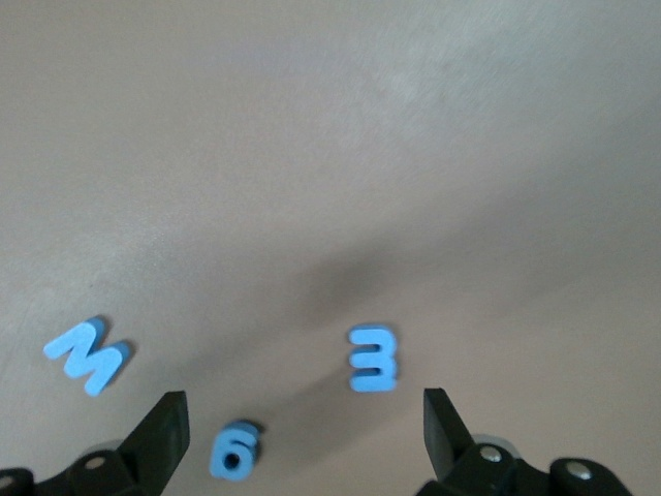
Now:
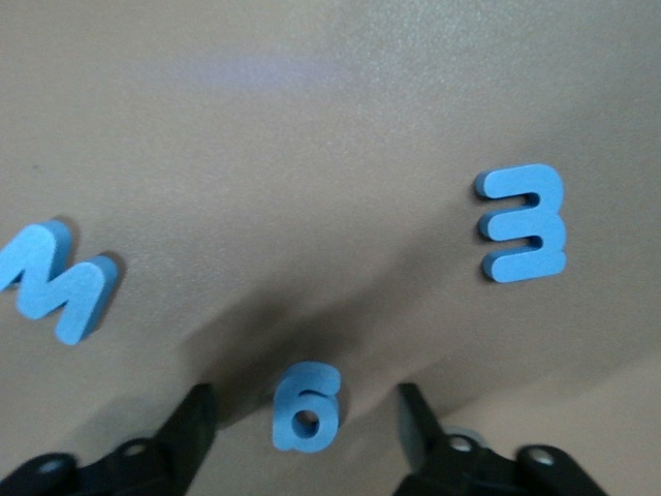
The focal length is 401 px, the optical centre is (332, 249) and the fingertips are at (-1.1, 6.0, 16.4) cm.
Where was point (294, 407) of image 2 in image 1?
[226, 450]
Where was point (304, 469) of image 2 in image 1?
[227, 491]
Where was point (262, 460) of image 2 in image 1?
[201, 483]
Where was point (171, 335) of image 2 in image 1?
[155, 395]
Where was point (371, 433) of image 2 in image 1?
[274, 472]
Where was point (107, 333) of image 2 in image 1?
[116, 389]
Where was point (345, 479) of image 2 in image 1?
out of view
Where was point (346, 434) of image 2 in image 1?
[258, 471]
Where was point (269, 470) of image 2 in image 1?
[204, 492]
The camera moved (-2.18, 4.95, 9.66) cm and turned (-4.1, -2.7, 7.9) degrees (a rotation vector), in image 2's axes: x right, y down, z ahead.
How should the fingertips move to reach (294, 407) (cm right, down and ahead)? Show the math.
Match in image 1: (226, 450)
Lens distortion: small, but the parallax is too slight for a reliable depth
Depth ≈ 14.0 cm
Right of the camera = (x − centre x) × depth / focal length = (294 − 332) × 14.0 / 401 = -1.3 cm
Down from the camera = (y − centre y) × depth / focal length = (407 − 249) × 14.0 / 401 = 5.5 cm
From the fingertips = (right, down, depth) − fingertips = (-1.3, 5.5, 14.0) − (-1.1, 6.0, 16.4) = (-0.2, -0.5, -2.4) cm
Is that point where the fingertips would close? yes
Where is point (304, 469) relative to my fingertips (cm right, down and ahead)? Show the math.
Match in image 1: (227, 491)
Lens distortion: small
Corrected for the turn = (227, 491) rotated by (4.1, 2.7, -7.9) degrees = (281, 462)
Disparity in x = 281 − 304 = -23 px
Pixels from centre = 281 − 332 = -51 px
Depth = (focal length × move right − pixels from centre × move ahead) / disparity = (401 × (-2.18) − (-51) × 9.66) / (-23) = (-874.18 − (-492.66)) / (-23) = -381.52 / (-23) = 16.6 cm
Right of the camera = (x − centre x) × depth / focal length = (304 − 332) × 16.6 / 401 = -1.2 cm
Down from the camera = (y − centre y) × depth / focal length = (469 − 249) × 16.6 / 401 = 9.1 cm
From the fingertips = (right, down, depth) − fingertips = (-1.2, 9.1, 16.6) − (-1.1, 6.0, 16.4) = (-0.1, 3.1, 0.2) cm
Is that point where the fingertips would close? no
